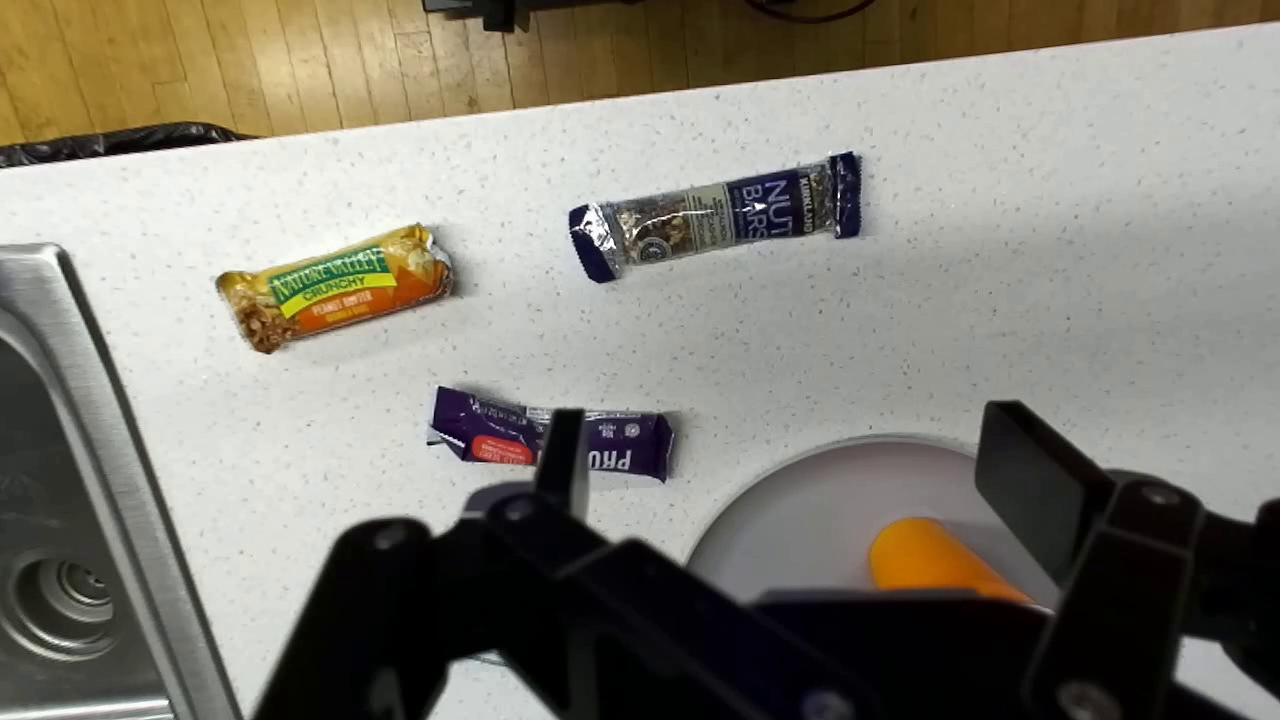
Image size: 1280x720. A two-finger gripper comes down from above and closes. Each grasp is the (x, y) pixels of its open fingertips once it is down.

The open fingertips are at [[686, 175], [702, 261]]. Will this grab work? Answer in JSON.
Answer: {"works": true}

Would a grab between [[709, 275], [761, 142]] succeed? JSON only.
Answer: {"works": true}

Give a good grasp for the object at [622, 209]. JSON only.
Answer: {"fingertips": [[703, 164], [721, 263]]}

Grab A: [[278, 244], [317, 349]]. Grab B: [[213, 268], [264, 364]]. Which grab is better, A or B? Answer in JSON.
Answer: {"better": "A", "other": "off_balance"}

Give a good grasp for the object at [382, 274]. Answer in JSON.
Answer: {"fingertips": [[324, 232], [368, 332]]}

